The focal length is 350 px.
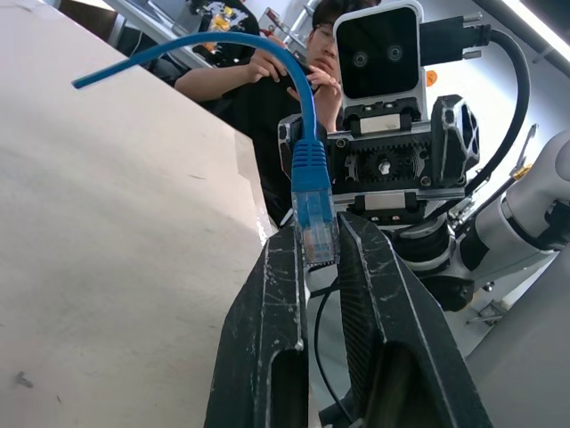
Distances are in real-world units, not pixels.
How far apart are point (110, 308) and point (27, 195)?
9.9cm

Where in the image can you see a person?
(259, 80)

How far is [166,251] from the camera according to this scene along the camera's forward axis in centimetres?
27.5

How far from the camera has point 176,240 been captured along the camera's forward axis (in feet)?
0.97

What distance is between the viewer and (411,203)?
16.0cm

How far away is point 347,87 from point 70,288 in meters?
0.19

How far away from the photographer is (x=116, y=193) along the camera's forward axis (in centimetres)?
29.2

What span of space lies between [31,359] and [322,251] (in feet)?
0.50

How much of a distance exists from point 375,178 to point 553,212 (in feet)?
0.61

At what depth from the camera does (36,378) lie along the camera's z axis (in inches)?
6.00

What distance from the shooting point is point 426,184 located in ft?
0.52

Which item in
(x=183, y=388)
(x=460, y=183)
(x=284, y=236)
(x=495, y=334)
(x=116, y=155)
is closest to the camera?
(x=284, y=236)

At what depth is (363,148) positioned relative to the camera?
0.562 feet

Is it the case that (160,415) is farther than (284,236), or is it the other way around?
(160,415)

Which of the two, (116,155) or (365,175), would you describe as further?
(116,155)

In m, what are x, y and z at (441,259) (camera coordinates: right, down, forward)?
(0.140, 0.041, 0.315)

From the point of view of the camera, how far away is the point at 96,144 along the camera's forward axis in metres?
0.33

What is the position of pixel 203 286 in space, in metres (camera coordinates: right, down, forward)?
(-0.062, 0.055, 0.271)
